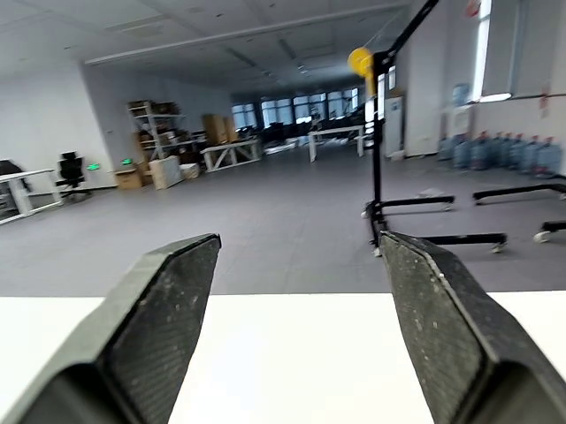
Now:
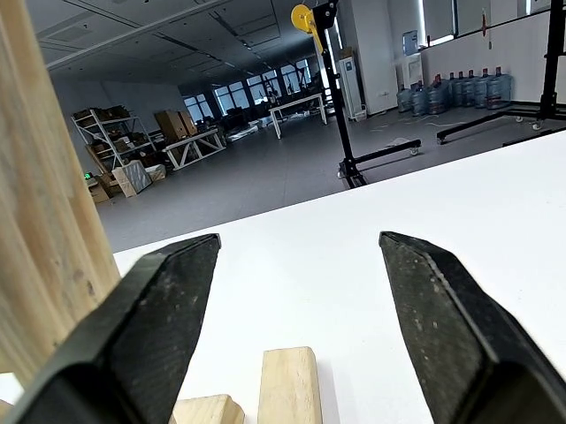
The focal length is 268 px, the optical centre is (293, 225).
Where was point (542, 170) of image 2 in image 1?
out of view
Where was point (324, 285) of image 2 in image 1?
out of view
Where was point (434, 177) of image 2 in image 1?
hidden
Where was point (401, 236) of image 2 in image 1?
on the gripper
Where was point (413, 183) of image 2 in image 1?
hidden
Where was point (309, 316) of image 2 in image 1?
out of view
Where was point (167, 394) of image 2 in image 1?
on the gripper
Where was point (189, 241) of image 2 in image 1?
on the gripper
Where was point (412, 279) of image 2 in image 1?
on the gripper
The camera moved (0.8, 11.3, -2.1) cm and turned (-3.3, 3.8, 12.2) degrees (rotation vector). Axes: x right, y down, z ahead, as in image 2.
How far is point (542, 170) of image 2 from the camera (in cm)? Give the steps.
Same point in image 1: out of view, so can't triangulate
Depth ≈ 33.4 cm
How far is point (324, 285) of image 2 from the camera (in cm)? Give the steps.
Same point in image 1: out of view, so can't triangulate
Depth ≈ 27.4 cm
